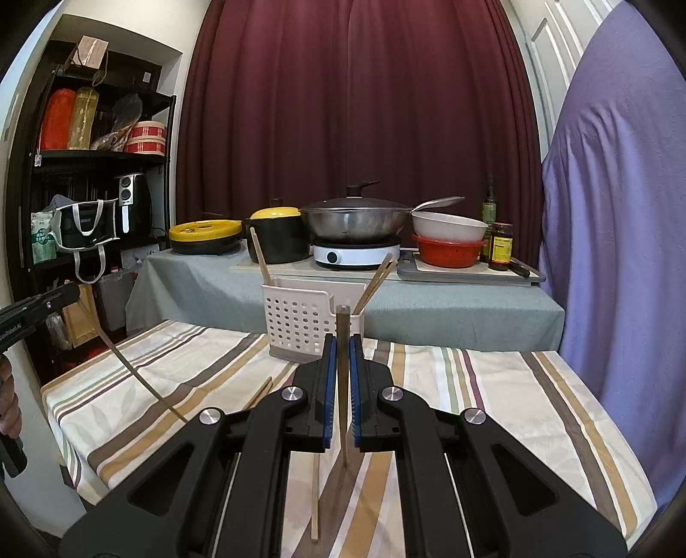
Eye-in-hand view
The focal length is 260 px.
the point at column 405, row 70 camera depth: 0.862 m
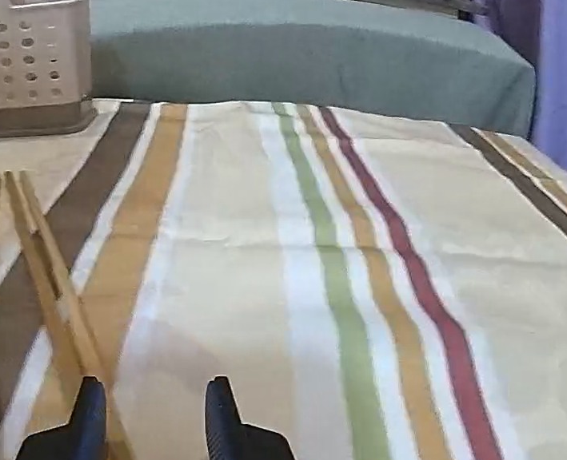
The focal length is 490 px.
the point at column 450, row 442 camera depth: 0.147 m
